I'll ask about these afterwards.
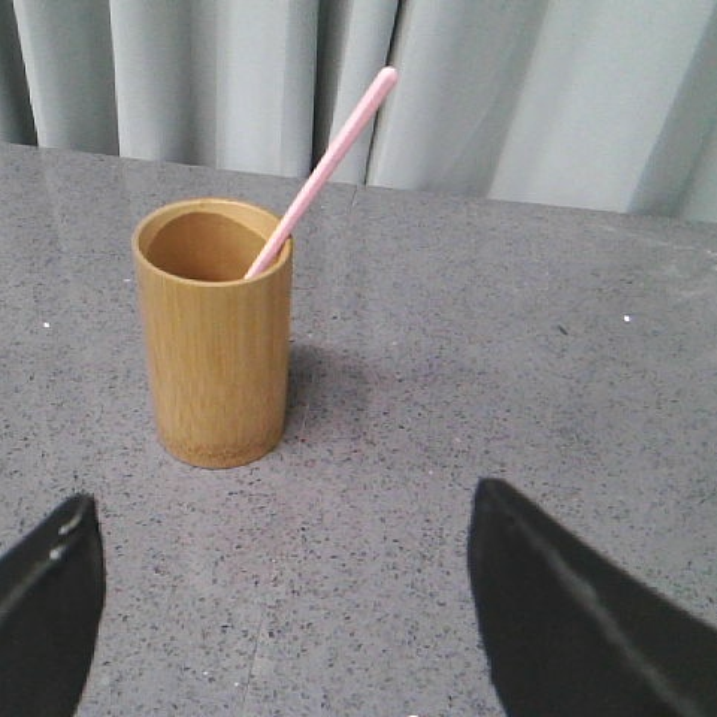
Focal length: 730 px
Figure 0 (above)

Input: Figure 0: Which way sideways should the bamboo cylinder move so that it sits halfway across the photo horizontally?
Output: right
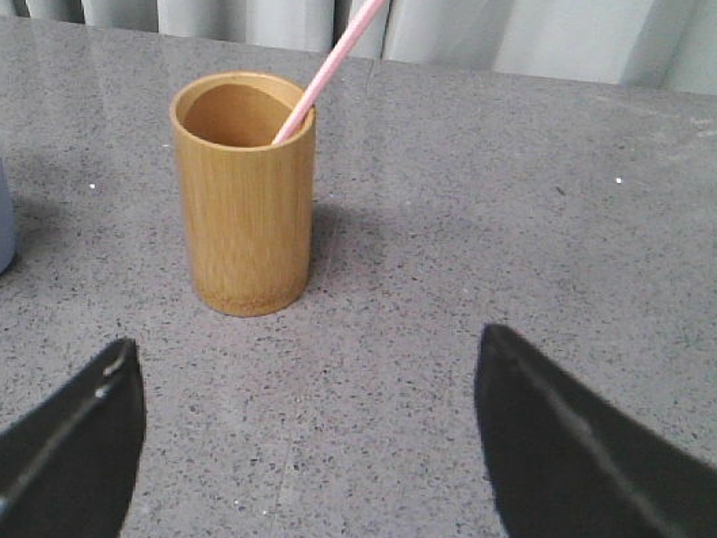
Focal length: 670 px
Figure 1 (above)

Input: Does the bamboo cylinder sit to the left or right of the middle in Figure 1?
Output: left
